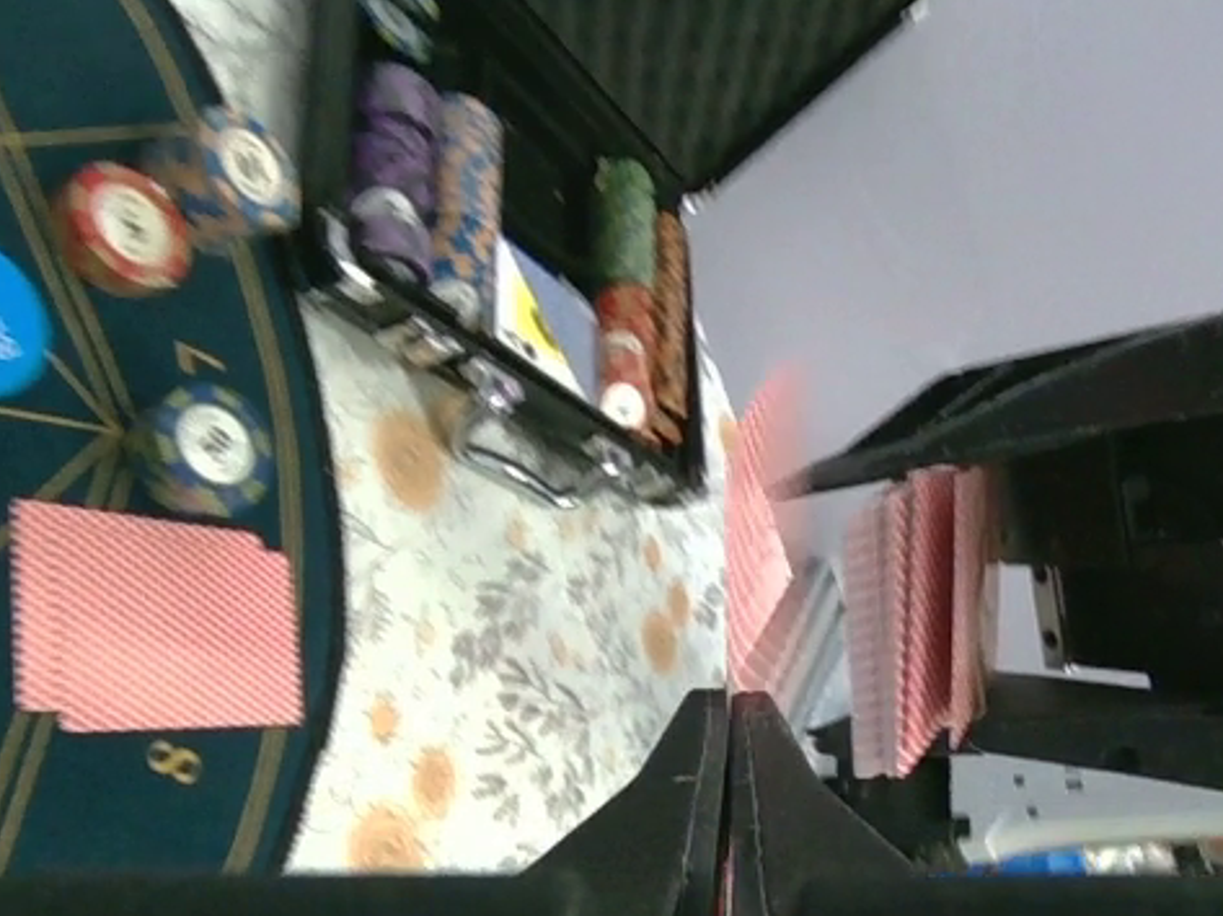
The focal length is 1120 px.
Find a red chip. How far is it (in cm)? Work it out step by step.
Location: (125, 234)
Endpoints: (124, 166), (124, 293)
Apparent span = 293 − 166 = 127 px
True span ≈ 4.3 cm
Distance from the camera = focal length × true span ÷ apparent span = 1120 × 4.3 ÷ 127 = 37.9 cm
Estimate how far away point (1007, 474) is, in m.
0.328
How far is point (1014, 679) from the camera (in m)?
0.313
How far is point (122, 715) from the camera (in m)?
0.341
